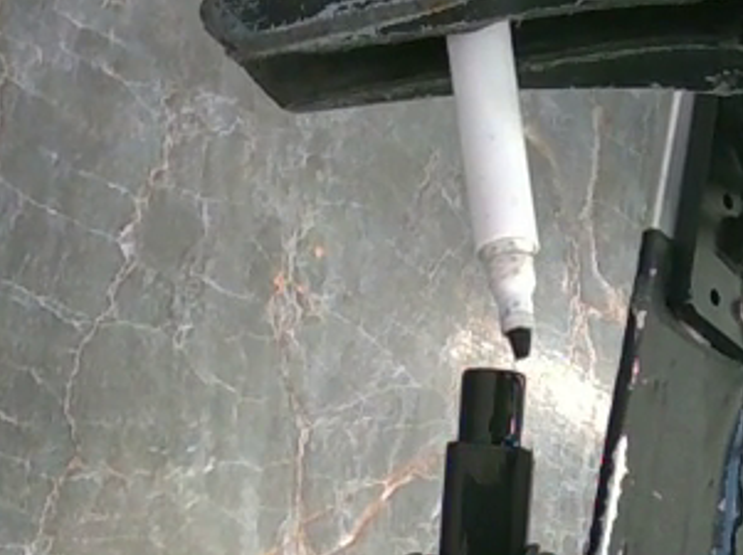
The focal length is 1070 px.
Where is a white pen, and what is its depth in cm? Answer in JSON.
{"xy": [485, 57], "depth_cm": 15.4}
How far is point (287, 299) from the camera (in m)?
0.256
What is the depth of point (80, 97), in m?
0.225
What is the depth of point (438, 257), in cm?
29.4
